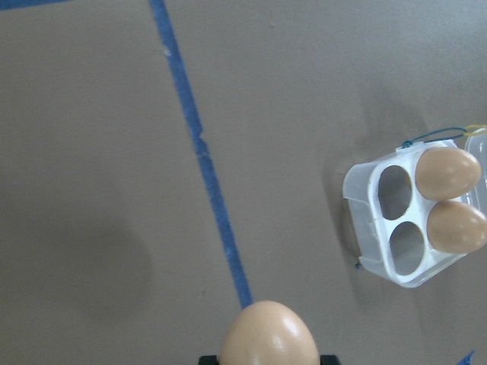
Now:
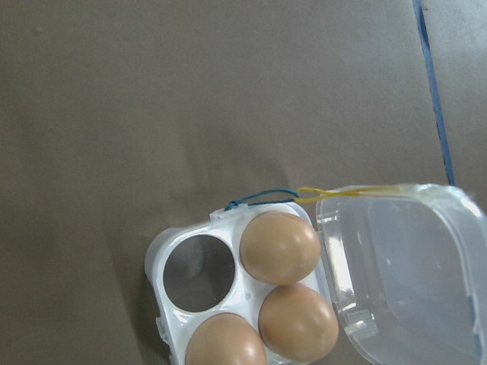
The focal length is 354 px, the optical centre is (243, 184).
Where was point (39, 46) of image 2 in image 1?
[274, 36]
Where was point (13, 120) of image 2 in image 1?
[264, 92]
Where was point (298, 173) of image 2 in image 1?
[432, 121]
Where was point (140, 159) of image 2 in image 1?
[336, 115]
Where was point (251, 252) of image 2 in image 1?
[424, 178]
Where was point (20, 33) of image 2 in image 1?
[262, 28]
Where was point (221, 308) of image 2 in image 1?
[404, 218]
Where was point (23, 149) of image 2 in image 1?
[270, 112]
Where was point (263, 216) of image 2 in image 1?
[430, 151]
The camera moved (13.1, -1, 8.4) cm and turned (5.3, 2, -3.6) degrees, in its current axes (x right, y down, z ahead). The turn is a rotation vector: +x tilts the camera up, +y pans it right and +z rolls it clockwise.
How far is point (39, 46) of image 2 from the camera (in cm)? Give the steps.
In image 1: (274, 36)
Lens distortion: small
With the camera's turn undone = (274, 36) rotated by (-5.3, -2, 3.6) degrees = (269, 75)
Shift in x = 269 - 39 = 230 px
Pixels from centre = 269 - 243 = 26 px
Depth = (focal length · move right - pixels from centre · move ahead) / shift = (354 · 13.1 - 26 · 8.4) / 230 = (4637.4 - 218.4) / 230 = 4419 / 230 = 19.2 cm
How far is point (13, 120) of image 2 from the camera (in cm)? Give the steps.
In image 1: (264, 92)
Lens distortion: small
With the camera's turn undone = (264, 92) rotated by (-5.3, -2, 3.6) degrees = (256, 127)
Shift in x = 256 - 13 = 243 px
Pixels from centre = 256 - 243 = 13 px
Depth = (focal length · move right - pixels from centre · move ahead) / shift = (354 · 13.1 - 13 · 8.4) / 243 = (4637.4 - 109.2) / 243 = 4528.2 / 243 = 18.6 cm
